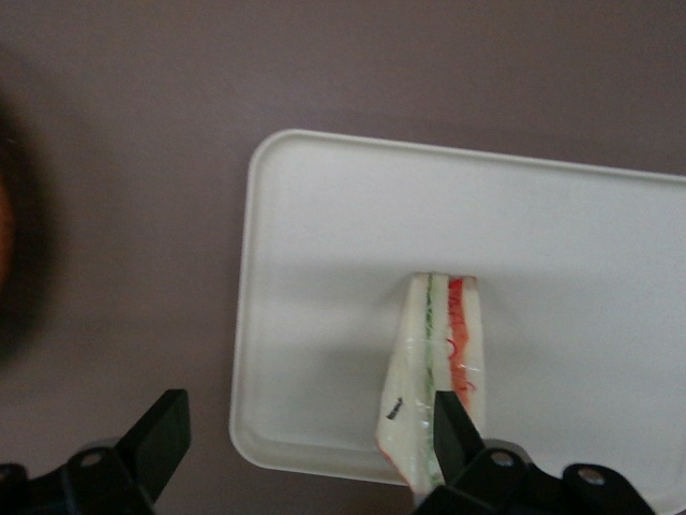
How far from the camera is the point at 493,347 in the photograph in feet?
1.06

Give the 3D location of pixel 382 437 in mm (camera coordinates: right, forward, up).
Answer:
(25, 281, -118)

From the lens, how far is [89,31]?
297 millimetres

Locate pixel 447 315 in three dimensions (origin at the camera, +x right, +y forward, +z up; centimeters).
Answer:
(6.7, 27.3, -3.5)

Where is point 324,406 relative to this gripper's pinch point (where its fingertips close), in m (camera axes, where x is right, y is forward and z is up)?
(-0.005, 0.172, -0.063)

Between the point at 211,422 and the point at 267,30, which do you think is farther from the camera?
the point at 211,422

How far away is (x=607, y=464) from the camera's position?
0.34m

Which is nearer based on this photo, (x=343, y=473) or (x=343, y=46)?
(x=343, y=46)

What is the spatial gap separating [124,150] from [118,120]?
0.072 feet

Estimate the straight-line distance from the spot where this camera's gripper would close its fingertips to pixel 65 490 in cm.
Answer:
8.6

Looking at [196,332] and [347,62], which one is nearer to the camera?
[347,62]

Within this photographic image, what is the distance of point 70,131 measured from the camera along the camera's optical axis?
0.31 metres

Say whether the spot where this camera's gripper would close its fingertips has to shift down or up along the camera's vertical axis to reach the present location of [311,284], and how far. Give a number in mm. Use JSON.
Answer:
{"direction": "up", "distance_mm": 36}

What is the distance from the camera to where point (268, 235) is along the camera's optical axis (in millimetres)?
315

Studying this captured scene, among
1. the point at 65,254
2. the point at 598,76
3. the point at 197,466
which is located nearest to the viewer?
the point at 598,76

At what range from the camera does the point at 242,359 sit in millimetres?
331

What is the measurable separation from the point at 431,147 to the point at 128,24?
0.768 ft

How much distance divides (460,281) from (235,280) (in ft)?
0.56

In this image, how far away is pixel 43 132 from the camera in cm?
30.8

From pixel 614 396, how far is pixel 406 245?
20.5cm

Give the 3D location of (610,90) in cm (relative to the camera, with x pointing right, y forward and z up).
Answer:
(18.7, 29.2, 12.2)

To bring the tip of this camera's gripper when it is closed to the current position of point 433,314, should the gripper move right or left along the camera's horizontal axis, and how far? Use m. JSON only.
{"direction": "right", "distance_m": 0.070}

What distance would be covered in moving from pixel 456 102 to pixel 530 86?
5.3 centimetres

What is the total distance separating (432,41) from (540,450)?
32.5 centimetres

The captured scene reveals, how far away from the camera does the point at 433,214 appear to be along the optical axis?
30.8cm

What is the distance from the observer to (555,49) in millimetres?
289

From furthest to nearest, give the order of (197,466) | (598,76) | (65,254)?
(197,466) > (65,254) > (598,76)
